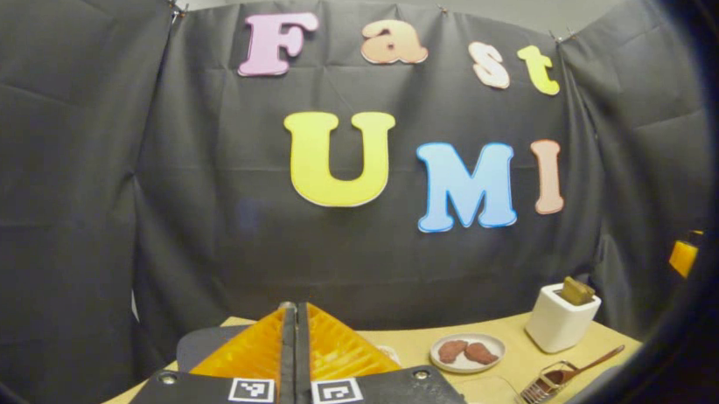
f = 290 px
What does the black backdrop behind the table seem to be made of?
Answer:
Wrinkled black fabric or sheeting
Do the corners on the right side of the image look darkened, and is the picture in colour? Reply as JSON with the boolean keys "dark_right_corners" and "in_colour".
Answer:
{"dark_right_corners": true, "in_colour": true}
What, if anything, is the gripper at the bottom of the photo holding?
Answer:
The gripper doesn't appear to be holding anything.
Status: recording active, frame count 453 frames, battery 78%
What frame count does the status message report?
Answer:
The status message reports a frame count of 453 frames.
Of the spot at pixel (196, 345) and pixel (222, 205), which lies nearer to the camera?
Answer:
The spot at pixel (196, 345)
